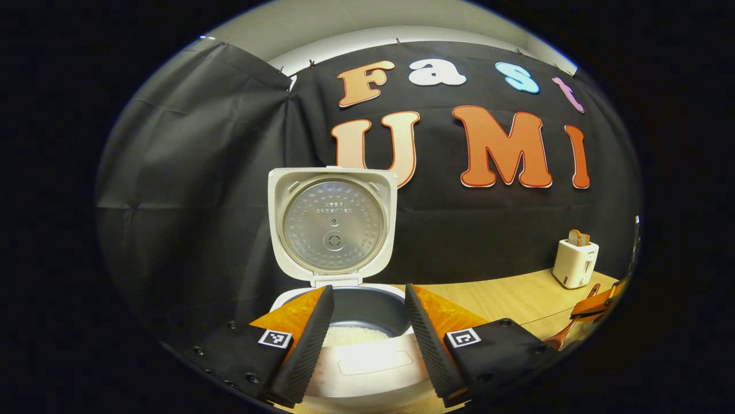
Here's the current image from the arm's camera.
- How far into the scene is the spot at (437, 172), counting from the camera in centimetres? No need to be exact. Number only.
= 53
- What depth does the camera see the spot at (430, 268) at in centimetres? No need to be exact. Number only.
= 58
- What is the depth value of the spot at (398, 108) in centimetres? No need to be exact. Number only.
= 57
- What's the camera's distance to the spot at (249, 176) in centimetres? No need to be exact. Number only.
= 62
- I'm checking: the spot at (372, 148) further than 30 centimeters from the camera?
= yes
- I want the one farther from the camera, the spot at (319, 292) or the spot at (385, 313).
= spot at (385, 313)
